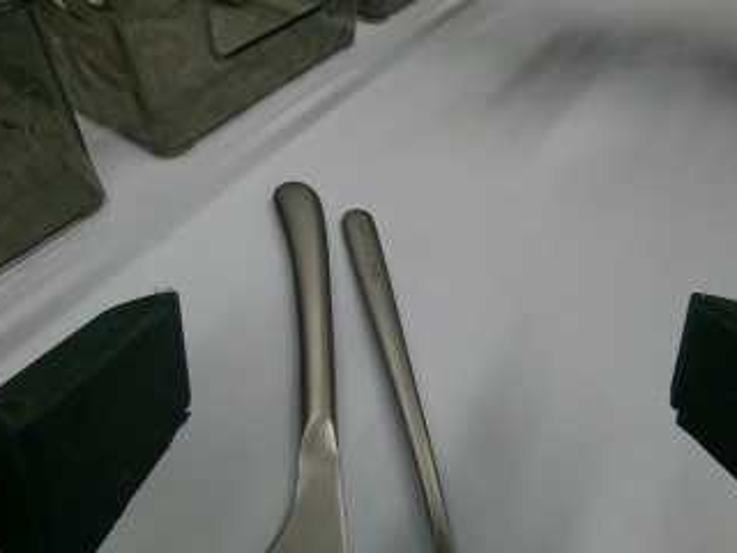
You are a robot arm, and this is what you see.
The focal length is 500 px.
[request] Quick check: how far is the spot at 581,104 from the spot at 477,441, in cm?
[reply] I get 21.3 cm.
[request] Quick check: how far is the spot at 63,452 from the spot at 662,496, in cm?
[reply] I get 15.6 cm.
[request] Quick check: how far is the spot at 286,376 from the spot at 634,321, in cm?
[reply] I get 12.9 cm.
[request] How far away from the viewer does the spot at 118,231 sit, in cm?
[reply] 19.4 cm from the camera.
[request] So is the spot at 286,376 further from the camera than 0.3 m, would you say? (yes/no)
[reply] no
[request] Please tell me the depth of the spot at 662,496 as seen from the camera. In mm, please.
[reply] 144 mm from the camera.
